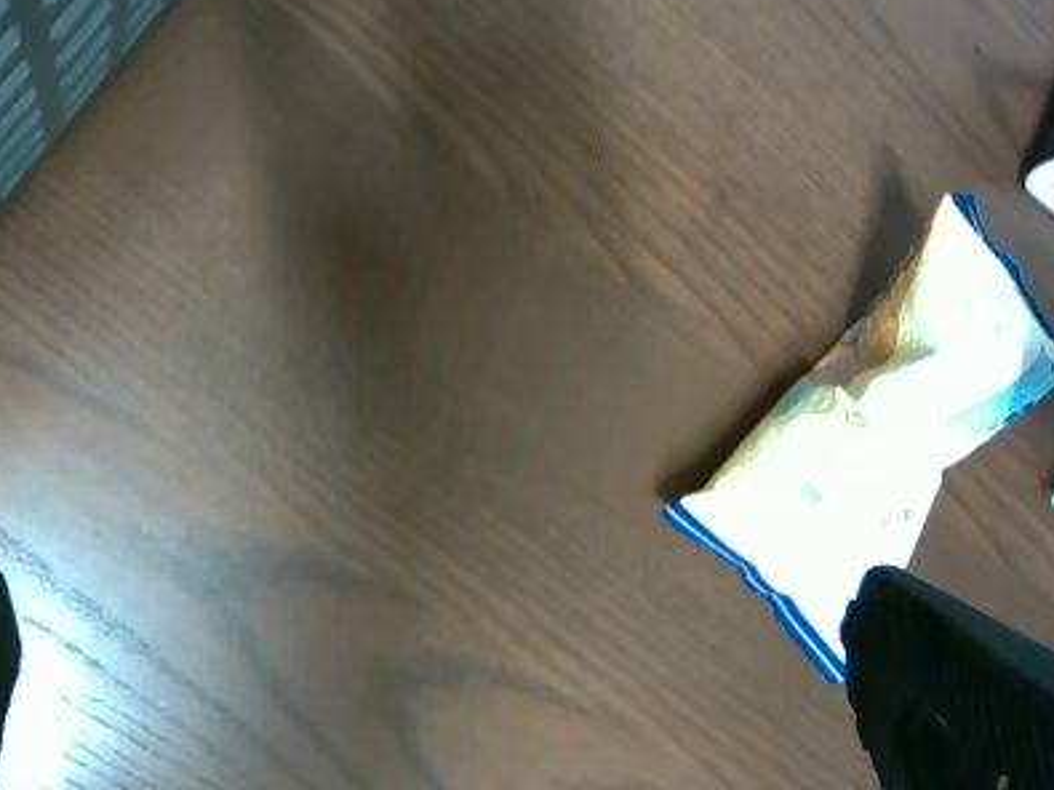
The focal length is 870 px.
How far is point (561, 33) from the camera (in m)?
0.436
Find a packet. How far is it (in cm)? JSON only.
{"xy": [809, 508], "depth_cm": 39.9}
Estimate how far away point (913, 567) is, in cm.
45.2
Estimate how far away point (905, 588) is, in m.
0.085
